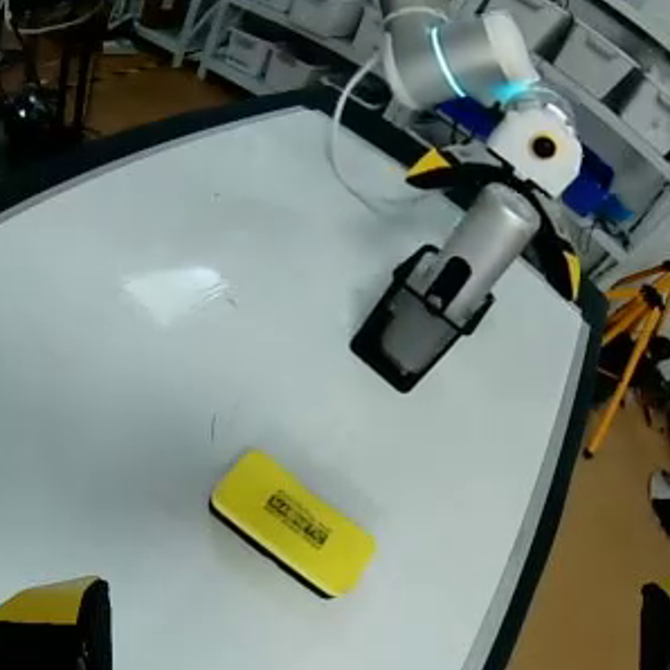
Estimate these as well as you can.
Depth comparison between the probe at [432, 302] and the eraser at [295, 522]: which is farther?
the probe
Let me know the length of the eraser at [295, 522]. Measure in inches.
approx. 4.4 in
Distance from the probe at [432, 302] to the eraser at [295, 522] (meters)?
approx. 0.200 m
